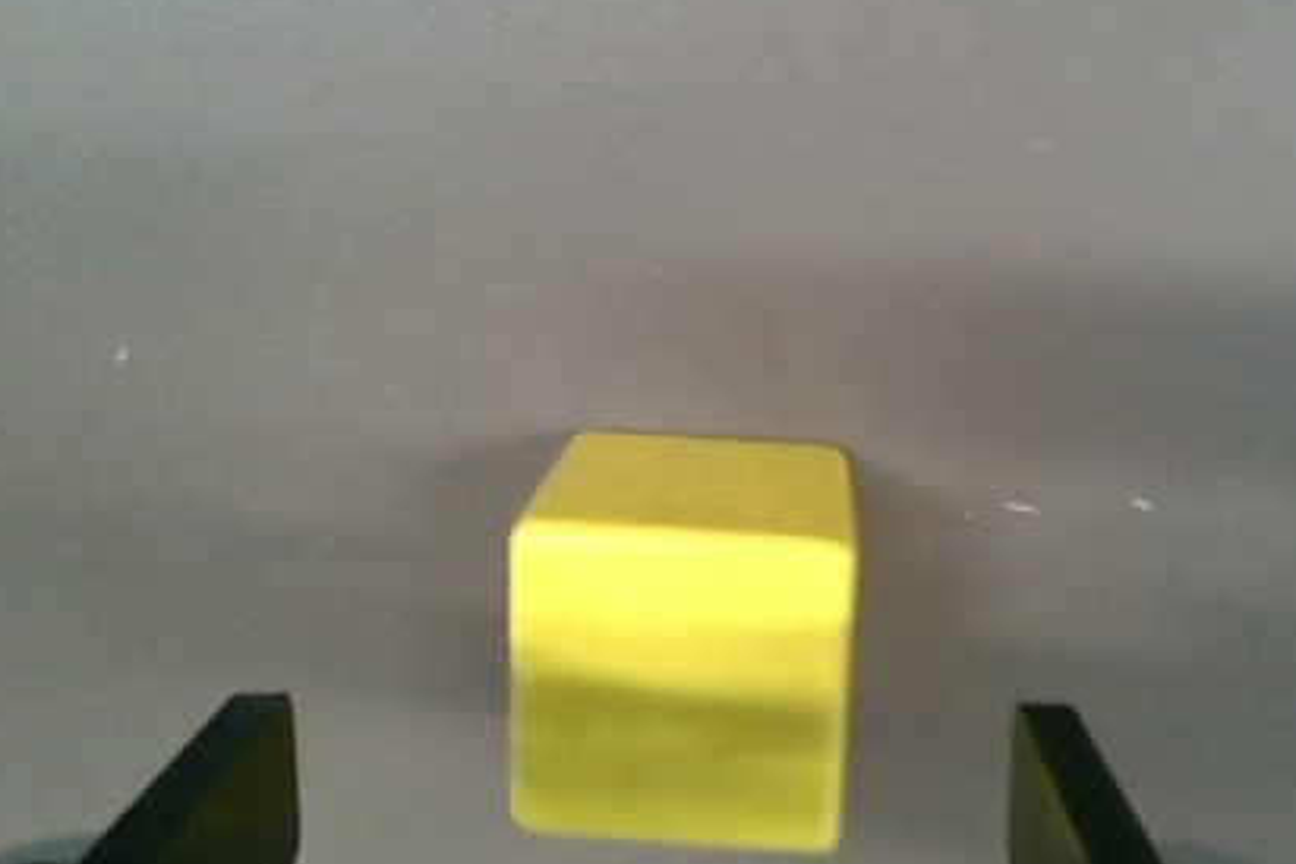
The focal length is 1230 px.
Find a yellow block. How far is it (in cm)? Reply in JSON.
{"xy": [685, 566], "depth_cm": 17.4}
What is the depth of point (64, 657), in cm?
23.4
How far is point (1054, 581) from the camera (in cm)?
22.3
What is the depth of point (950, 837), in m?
0.232
